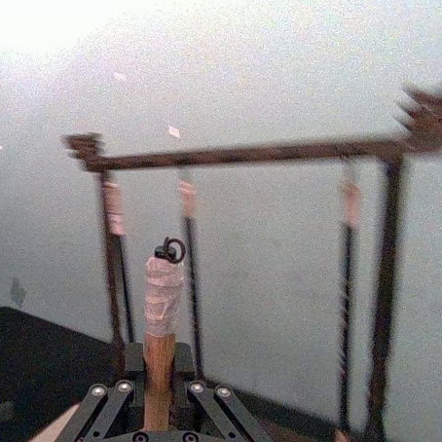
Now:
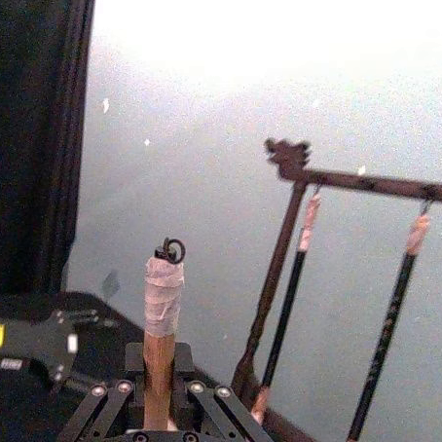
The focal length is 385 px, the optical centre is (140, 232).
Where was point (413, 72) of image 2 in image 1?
[186, 29]
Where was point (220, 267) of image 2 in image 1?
[98, 248]
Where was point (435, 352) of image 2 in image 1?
[272, 274]
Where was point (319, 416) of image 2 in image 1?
[211, 353]
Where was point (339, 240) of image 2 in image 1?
[179, 198]
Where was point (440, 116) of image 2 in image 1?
[217, 66]
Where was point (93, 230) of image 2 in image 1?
out of view
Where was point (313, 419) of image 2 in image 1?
[208, 357]
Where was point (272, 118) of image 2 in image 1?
[93, 97]
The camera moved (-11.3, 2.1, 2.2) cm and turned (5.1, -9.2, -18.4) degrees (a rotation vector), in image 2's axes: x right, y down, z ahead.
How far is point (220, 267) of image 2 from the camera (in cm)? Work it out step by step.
Same point in image 1: (98, 248)
Lens distortion: small
Without the rotation = (98, 248) rotated by (-5.1, 9.2, 18.4) degrees = (151, 278)
Shift in x = 151 − 220 = -69 px
Pixels from centre = 151 − 140 = 11 px
Depth = (focal length × move right − pixels from centre × move ahead) / shift = (385 × (-11.3) − 11 × 2.2) / (-69) = (-4350.5 − 24.2) / (-69) = -4374.7 / (-69) = 63.4 cm
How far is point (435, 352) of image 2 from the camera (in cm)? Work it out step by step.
Same point in image 1: (272, 274)
Lens distortion: too large to triangulate
Depth by eye ≈ 39.8 cm
